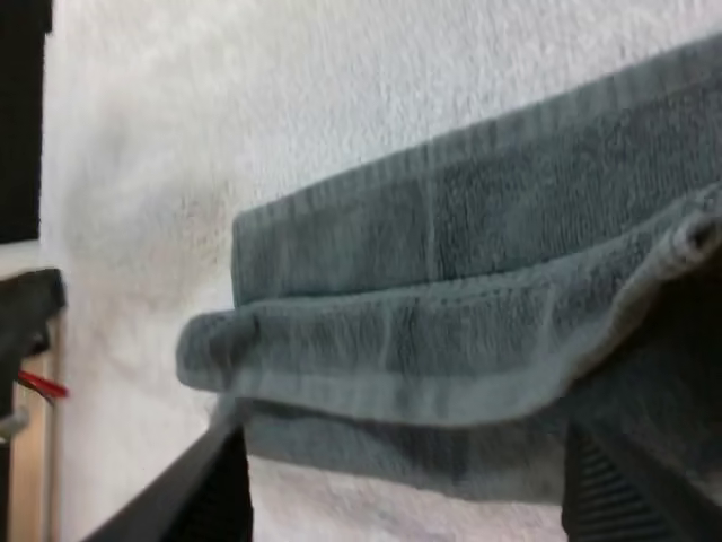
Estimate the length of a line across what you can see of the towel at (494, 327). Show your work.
Real size ≈ 14.7 cm
Endpoints: (427, 145), (559, 501)
Size in the image = sqrt((559 - 427)^2 + (501 - 145)^2) = 380 px
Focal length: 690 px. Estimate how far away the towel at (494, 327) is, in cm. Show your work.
Depth = focal length * real size / size in the image = 690 * 14.7 / 380 = 26.7 cm
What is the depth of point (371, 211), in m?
0.308
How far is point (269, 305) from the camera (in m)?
0.344
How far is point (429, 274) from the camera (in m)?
0.282
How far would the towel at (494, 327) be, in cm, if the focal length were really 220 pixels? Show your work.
Depth = focal length * real size / size in the image = 220 * 14.7 / 380 = 8.5 cm
